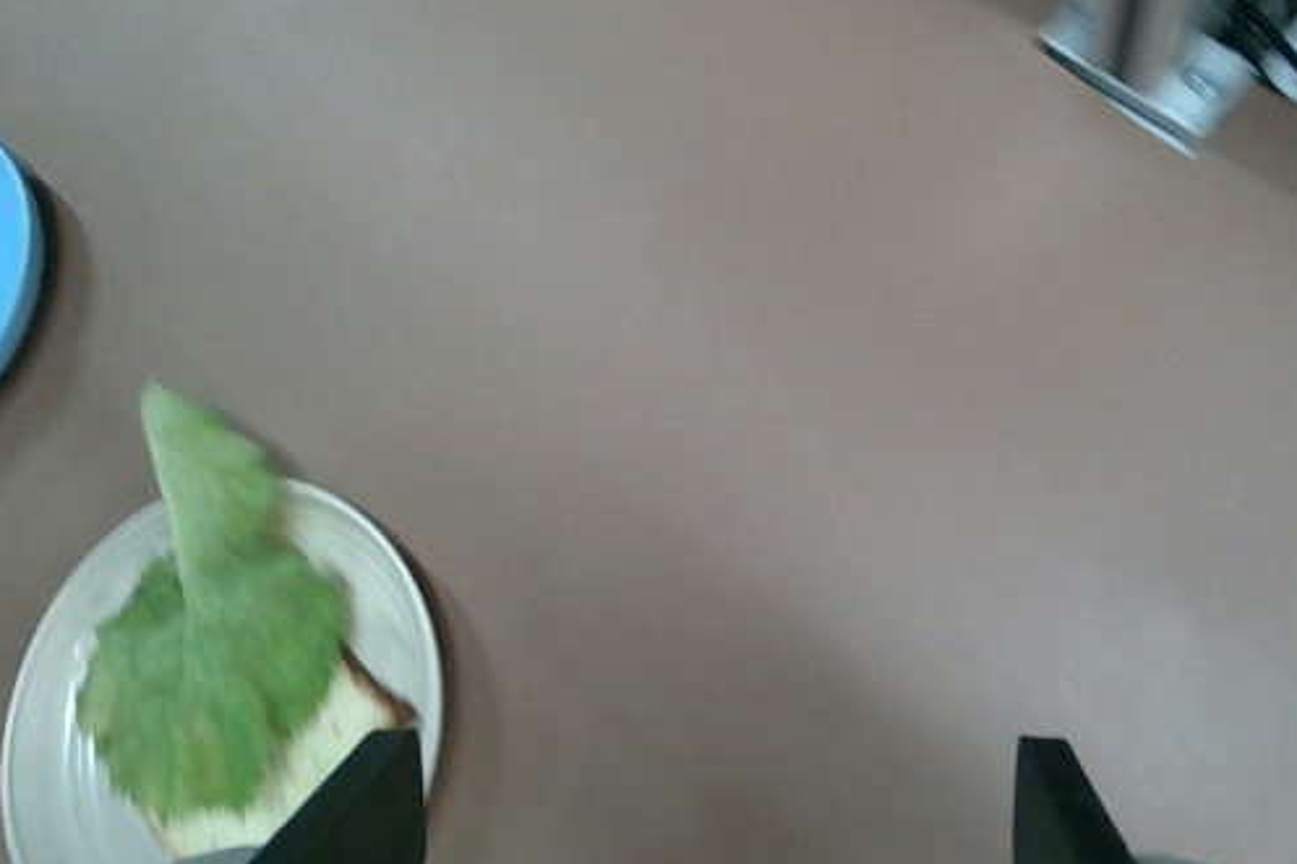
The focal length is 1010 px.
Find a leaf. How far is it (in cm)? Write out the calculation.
Location: (217, 661)
Edge pixels: (179, 813), (258, 449)
Apparent span = √((258 − 179)² + (813 − 449)²) = 372 px
True span ≈ 15.3 cm
Distance = focal length × true span ÷ apparent span = 1010 × 15.3 ÷ 372 = 41.5 cm
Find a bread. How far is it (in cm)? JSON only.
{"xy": [361, 703], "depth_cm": 40.2}
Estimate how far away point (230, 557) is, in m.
0.426
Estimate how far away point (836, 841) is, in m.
0.373
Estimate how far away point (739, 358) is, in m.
0.433
